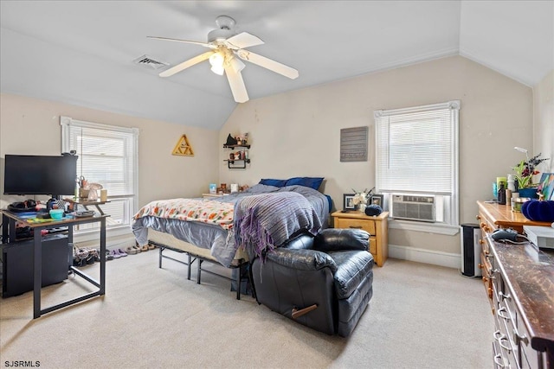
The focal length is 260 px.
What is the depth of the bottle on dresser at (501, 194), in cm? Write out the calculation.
Edges: (501, 182), (501, 204)
Physical span ≈ 23.9 cm
Apparent span = 204 − 182 = 22 px
Distance from the camera = focal length × physical span ÷ apparent span = 260 × 23.9 ÷ 22 = 282.5 cm
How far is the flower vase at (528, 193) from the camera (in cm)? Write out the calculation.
Edges: (517, 191), (537, 191)
Physical span ≈ 18.3 cm
Apparent span = 537 − 517 = 20 px
Distance from the camera = focal length × physical span ÷ apparent span = 260 × 18.3 ÷ 20 = 237.9 cm
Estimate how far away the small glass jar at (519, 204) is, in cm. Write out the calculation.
Edges: (511, 199), (531, 199)
Physical span ≈ 17.3 cm
Apparent span = 531 − 511 = 20 px
Distance from the camera = focal length × physical span ÷ apparent span = 260 × 17.3 ÷ 20 = 224.9 cm
